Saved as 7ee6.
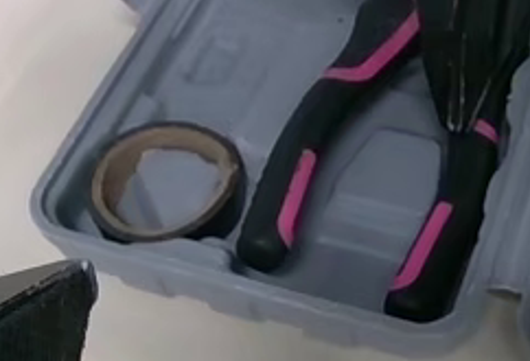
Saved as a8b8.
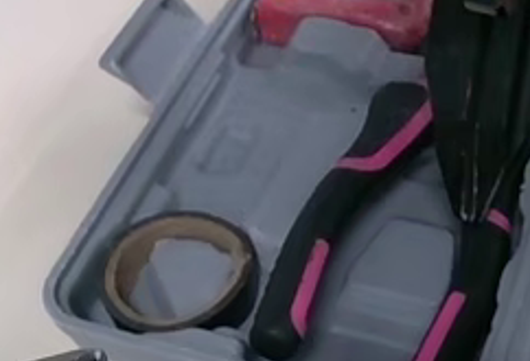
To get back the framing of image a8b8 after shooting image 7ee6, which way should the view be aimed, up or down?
up
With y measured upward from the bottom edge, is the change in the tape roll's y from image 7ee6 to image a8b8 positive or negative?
negative
